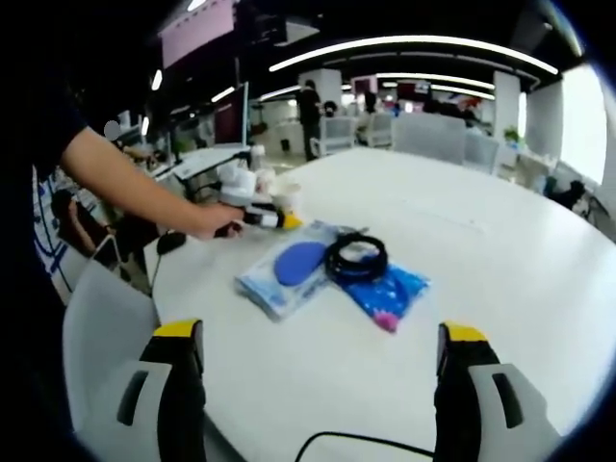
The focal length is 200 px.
How far from the camera would you say the surface at (200, 281) is in feet?
1.1 ft
Measure the straight-line distance from the surface at (200, 281) to the surface at (295, 325). Use feet.
0.7 ft
Please compute the straight-line distance between the surface at (150, 259) and the surface at (285, 145). Use feet.
15.3 ft
